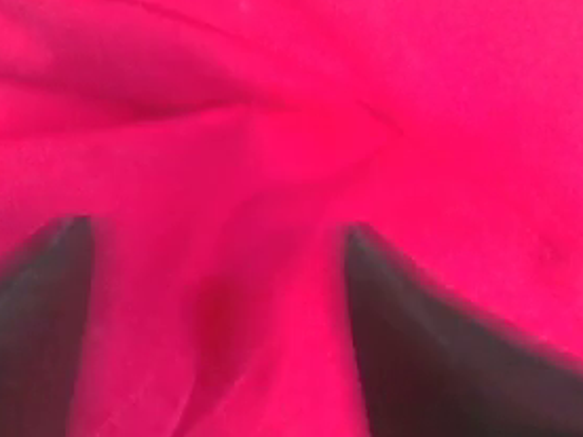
Query: So how far away from us is the surface at (554, 294) in this picture? Round it.
Result: 21 centimeters or so.
Query: How far off is the surface at (170, 146) from whoever took this picture? Round it.
Result: Estimated at 20 centimeters.
Query: camera to the surface at (41, 245) distance pls
Round it.
Result: It's roughly 13 centimeters from the lens.
Query: how far is it the surface at (41, 245) to the surface at (146, 106)
Round it.
Result: Around 7 centimeters.
